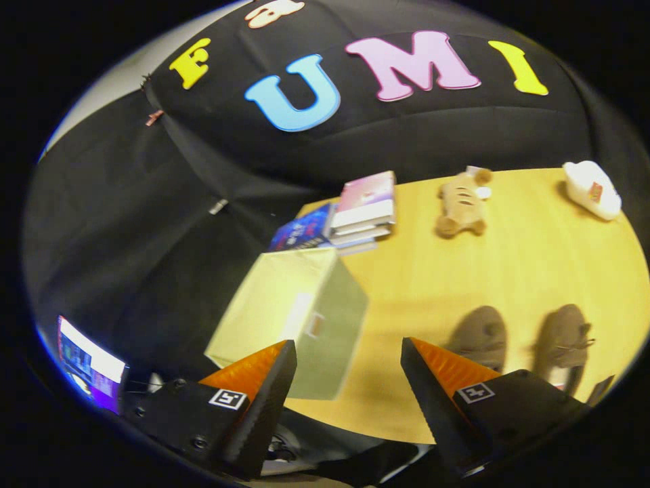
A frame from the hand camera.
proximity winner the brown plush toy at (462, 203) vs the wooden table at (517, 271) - the wooden table
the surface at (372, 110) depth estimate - 593 millimetres
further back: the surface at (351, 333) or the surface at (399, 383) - the surface at (351, 333)
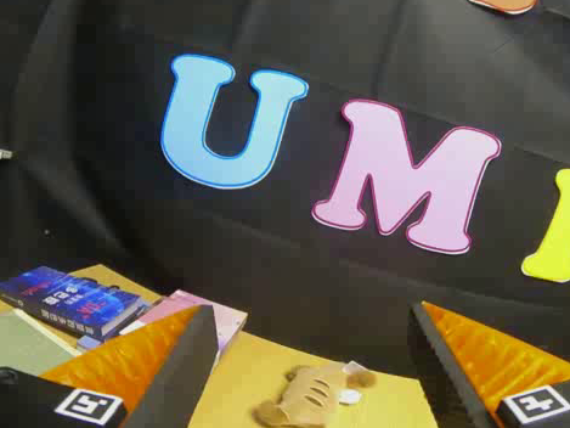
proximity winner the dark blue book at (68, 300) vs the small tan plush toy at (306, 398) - the small tan plush toy
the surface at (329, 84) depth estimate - 830 millimetres
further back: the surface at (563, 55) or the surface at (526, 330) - the surface at (526, 330)
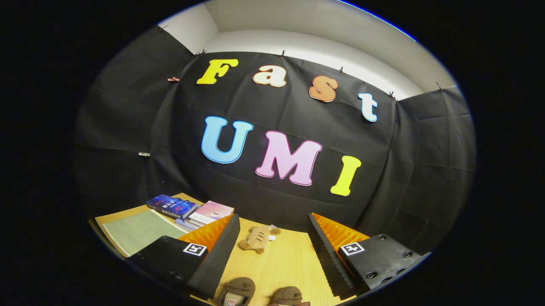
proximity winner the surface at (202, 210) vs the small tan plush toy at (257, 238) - the small tan plush toy at (257, 238)
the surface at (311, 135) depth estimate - 845 millimetres
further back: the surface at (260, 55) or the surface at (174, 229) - the surface at (260, 55)
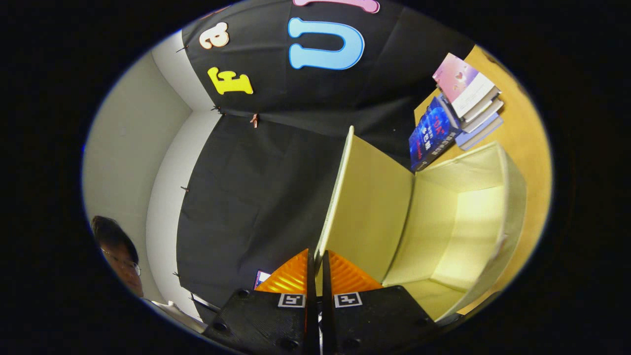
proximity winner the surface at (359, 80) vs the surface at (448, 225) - the surface at (448, 225)
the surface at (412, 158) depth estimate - 554 millimetres
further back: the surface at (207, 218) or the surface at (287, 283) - the surface at (207, 218)
